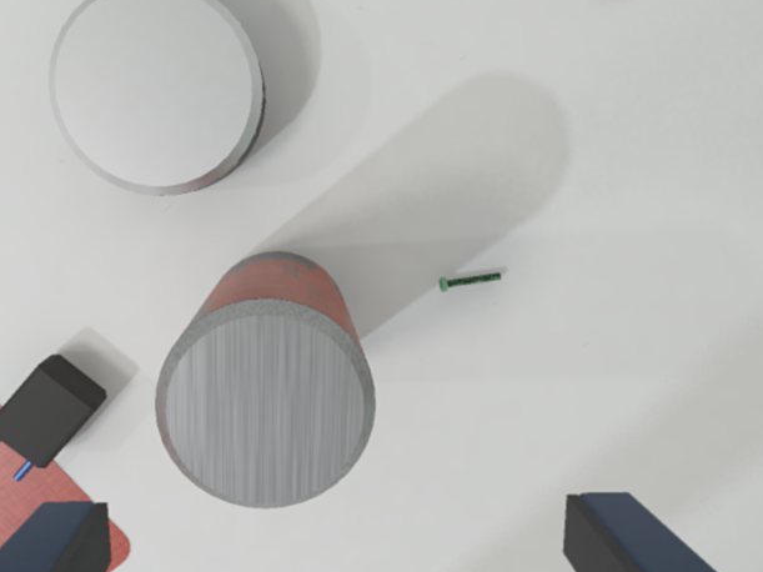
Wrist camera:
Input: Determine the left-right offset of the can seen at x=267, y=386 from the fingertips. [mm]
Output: 18 mm left.
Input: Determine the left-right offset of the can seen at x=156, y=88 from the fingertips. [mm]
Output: 66 mm left.
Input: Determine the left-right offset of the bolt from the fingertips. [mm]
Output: 69 mm right.
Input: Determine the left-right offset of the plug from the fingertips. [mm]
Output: 125 mm left.
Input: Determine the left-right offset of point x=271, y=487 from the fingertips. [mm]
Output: 17 mm left.
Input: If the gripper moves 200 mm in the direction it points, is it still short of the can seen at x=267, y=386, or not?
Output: No.
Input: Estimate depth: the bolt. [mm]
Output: 303 mm.
